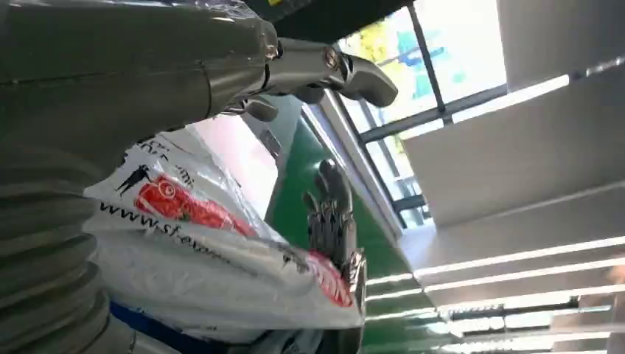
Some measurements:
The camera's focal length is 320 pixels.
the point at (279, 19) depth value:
329 mm
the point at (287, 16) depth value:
327 mm
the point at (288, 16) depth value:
327 mm
